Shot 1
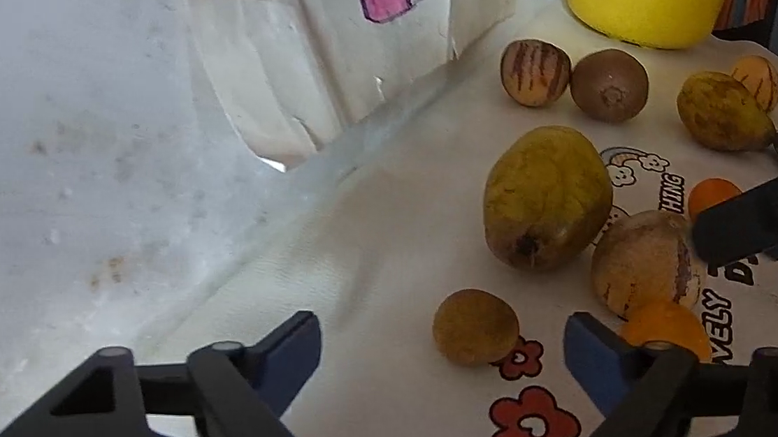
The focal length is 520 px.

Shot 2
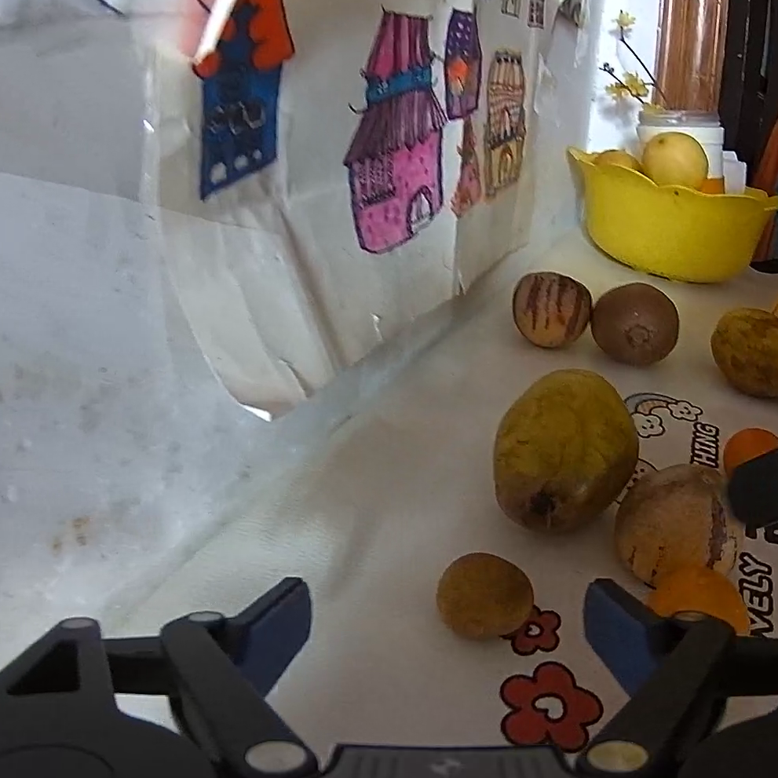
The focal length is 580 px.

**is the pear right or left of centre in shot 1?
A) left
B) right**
B)

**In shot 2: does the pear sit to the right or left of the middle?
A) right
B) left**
A)

